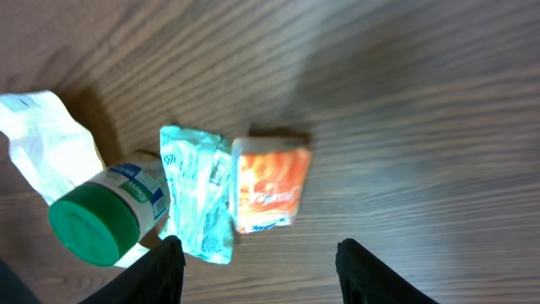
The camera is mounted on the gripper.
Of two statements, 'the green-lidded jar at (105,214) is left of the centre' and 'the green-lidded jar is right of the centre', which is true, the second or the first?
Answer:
The first
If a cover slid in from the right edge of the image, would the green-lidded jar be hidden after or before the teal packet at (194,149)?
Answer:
After
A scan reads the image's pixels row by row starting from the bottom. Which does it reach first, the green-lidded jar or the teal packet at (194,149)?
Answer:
The green-lidded jar
